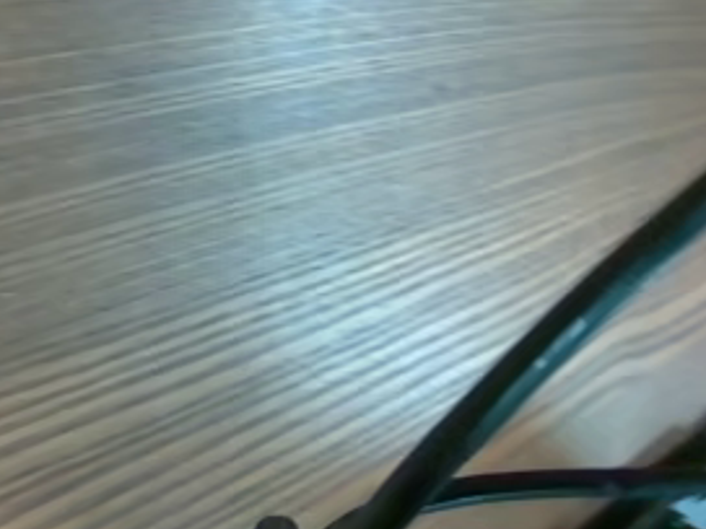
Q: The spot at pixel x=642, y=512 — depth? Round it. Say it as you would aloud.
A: fifty centimetres
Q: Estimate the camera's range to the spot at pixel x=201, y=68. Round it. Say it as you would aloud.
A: twenty-three centimetres
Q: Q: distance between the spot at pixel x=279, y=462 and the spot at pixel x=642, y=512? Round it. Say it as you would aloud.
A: twenty-nine centimetres
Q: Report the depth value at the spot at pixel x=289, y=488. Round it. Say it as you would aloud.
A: thirty centimetres
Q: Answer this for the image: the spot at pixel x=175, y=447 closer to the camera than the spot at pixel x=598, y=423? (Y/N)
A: Y
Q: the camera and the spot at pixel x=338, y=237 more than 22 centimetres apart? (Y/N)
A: Y
